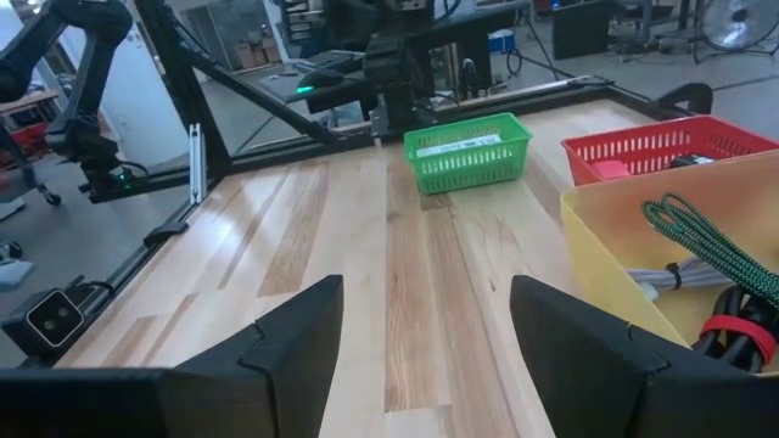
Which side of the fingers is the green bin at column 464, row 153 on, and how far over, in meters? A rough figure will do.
0.08 to the right
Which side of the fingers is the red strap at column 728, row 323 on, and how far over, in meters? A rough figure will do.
0.18 to the right
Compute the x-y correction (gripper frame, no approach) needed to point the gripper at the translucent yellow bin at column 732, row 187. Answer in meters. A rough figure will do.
0.26 to the right and 0.03 down
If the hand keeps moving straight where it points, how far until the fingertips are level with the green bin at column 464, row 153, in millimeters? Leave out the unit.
377
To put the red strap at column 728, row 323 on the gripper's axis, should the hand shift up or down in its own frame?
down
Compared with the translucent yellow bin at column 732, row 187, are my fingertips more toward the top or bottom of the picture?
bottom
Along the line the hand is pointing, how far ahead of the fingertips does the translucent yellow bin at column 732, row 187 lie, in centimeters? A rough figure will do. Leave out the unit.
21
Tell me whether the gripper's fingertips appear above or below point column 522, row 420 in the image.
above
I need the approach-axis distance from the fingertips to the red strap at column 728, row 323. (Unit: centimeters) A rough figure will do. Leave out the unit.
10
